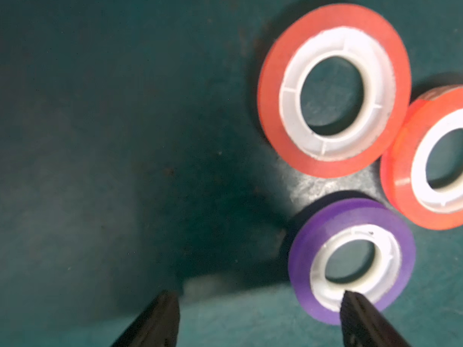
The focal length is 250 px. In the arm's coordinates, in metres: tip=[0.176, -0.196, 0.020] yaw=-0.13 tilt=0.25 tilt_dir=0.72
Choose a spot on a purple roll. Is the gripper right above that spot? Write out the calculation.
Purple roll: pixel (306, 249)
Spot straight below the gripper: (257, 287)
Error right in the picture ≈ 0.018 m
Error up in the picture ≈ 0.018 m
Picture right, in the arm's axes = (cos(yaw), sin(yaw)) = (cos(-0.13), sin(-0.13)) = (0.992, -0.130)
Picture up, in the arm's axes = (-sin(yaw), cos(yaw)) = (0.130, 0.992)
Move = error right · picture right + error up · picture up = 0.018 · (0.992, -0.130) + 0.018 · (0.130, 0.992) = (0.020, 0.016) m
New position = tip + move = (0.176, -0.196) + (0.020, 0.016) = (0.196, -0.180) m
Distance to move = √(0.020² + 0.016²) = 0.026 m
Lined up (within 0.02 m)? 0.026 ≥ 0.02, so no
